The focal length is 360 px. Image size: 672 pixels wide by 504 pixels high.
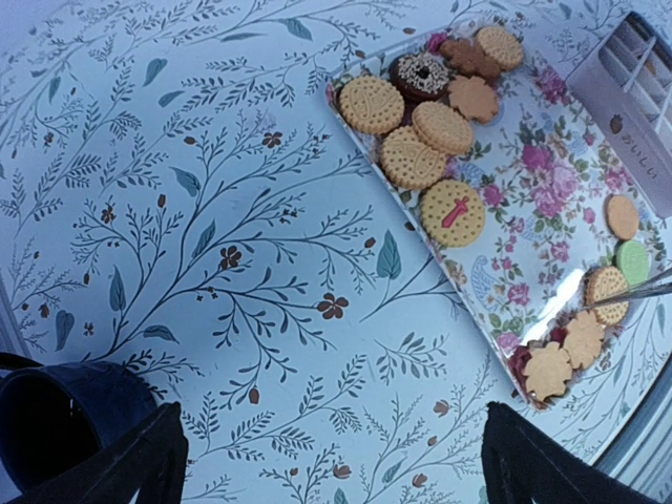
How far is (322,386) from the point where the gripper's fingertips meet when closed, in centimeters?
13.5

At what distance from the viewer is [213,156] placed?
246 millimetres

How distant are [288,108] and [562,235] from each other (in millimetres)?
237

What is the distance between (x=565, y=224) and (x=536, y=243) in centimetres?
3.7

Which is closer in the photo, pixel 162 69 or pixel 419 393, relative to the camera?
pixel 419 393

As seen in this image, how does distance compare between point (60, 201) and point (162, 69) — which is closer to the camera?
point (60, 201)

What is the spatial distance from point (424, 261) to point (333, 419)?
4.85 inches

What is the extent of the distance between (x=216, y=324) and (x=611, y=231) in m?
0.330

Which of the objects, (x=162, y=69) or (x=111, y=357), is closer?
(x=111, y=357)

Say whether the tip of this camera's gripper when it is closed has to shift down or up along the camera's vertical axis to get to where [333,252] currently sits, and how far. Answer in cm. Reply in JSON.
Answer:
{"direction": "up", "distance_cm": 4.9}

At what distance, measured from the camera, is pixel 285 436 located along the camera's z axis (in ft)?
0.705

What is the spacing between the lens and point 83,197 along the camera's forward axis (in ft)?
0.775

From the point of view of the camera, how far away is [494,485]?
7.9 centimetres

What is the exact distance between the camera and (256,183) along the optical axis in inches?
9.62

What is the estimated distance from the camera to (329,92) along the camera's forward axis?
24.7cm

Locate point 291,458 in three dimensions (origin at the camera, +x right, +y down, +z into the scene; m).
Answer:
(-0.028, 0.142, 0.212)

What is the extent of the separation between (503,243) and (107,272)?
292mm

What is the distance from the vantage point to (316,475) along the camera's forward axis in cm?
21.1

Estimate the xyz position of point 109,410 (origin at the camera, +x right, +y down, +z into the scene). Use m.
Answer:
(-0.120, 0.087, 0.153)

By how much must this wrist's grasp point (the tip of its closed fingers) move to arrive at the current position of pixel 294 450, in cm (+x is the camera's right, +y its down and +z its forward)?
(-2.6, 8.5, 12.0)

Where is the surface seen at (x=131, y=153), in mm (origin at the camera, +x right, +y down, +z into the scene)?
(-158, -74, 244)

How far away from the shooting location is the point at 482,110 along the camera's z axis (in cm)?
24.6

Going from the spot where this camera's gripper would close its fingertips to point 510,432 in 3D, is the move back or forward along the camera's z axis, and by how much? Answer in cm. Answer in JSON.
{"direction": "back", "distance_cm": 1.8}

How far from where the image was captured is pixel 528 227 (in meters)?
0.245

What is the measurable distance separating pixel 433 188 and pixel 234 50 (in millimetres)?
199
